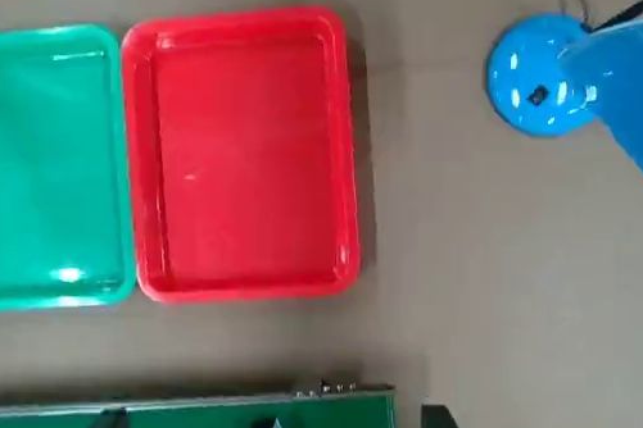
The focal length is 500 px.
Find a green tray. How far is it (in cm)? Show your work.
Pixel: (21, 131)
Opposite edges: (12, 33), (32, 306)
Apparent size = sqrt((32 - 12)**2 + (306 - 33)**2) = 274 px
Actual size ~ 32.9 cm
Distance from the camera = focal length * actual size / apparent size = 500 * 32.9 / 274 = 60.0 cm
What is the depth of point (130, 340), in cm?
62.4
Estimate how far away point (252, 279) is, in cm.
60.5
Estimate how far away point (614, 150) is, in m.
0.58
